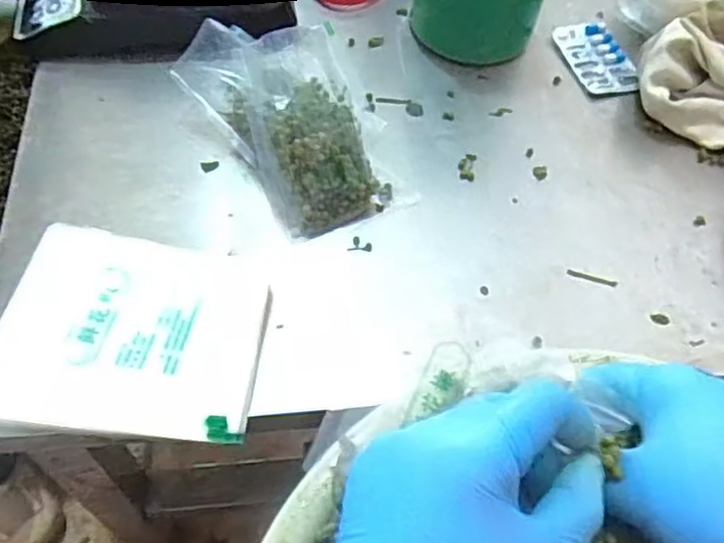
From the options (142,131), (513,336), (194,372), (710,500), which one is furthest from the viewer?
(142,131)

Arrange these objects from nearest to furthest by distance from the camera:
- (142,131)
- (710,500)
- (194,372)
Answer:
(710,500) < (194,372) < (142,131)

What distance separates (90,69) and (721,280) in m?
0.487

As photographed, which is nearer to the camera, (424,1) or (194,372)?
(194,372)

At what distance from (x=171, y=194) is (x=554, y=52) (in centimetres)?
34.5

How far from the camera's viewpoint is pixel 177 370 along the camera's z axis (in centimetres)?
37.2

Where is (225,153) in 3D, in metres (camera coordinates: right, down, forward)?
(-0.100, -0.086, 0.494)

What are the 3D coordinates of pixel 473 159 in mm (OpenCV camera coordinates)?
(83, -83, 503)

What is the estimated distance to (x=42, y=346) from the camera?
371mm

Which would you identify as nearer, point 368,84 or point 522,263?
point 522,263

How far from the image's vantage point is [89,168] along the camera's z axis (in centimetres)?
47.1

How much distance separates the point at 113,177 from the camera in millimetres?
469

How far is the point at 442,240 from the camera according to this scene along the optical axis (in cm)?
45.6

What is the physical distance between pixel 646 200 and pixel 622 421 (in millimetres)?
244

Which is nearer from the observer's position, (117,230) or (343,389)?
(343,389)

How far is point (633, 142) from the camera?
52.9cm

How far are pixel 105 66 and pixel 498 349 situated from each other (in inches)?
14.69

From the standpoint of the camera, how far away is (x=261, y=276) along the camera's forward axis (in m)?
0.429

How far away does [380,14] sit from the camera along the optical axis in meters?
0.592

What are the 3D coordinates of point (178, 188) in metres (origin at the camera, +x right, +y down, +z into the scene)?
(-0.128, -0.058, 0.470)

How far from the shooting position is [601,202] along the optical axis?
48.9 centimetres

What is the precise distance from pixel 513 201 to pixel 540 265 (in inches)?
2.24

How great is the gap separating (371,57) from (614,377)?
357mm
